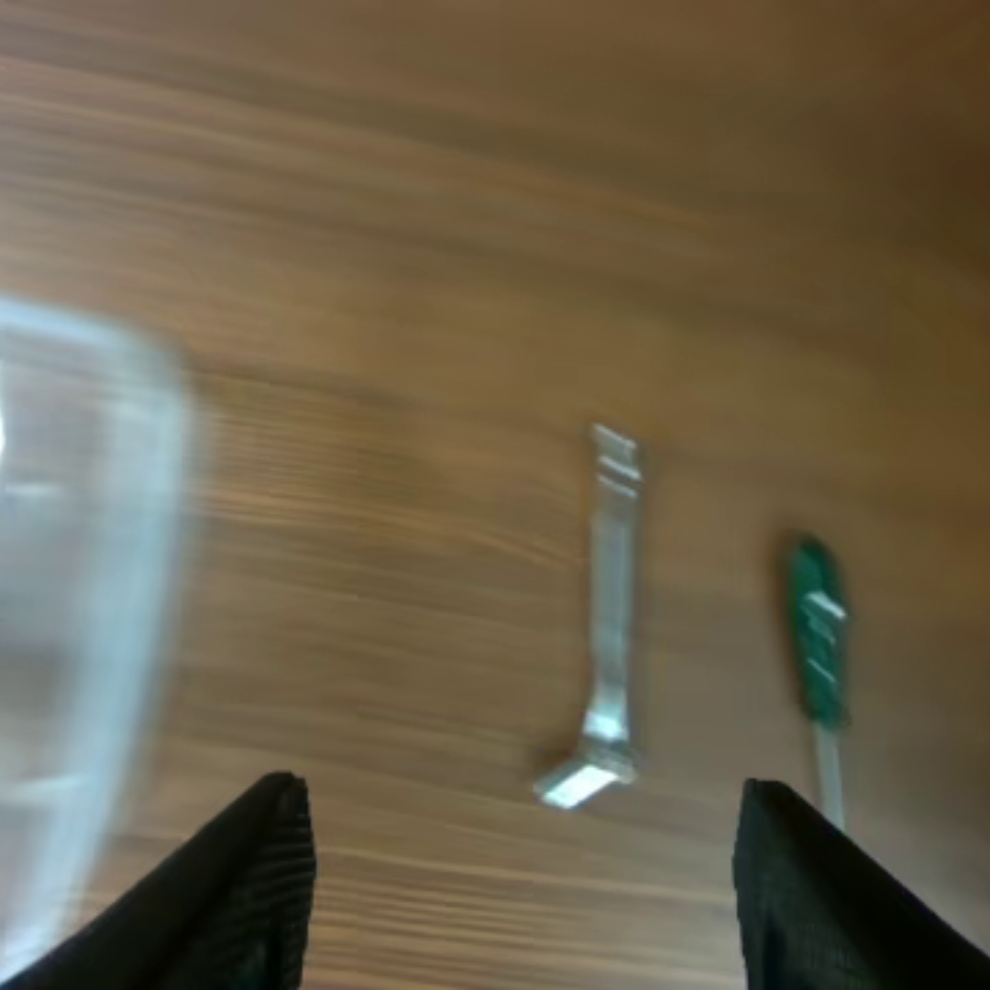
Which side of the image centre has room free of the green screwdriver at <815, 633>, right or left?
=> Left.
Were the container at <97, 581> exchanged with an item placed at the very middle of the picture, in which direction, right or left, would the container at <97, 581> be carried?
=> Right.
If the green screwdriver at <815, 633> were mistakenly moved to exactly where the silver wrench at <609, 620> is, would it shift to the right or left?
=> Left.
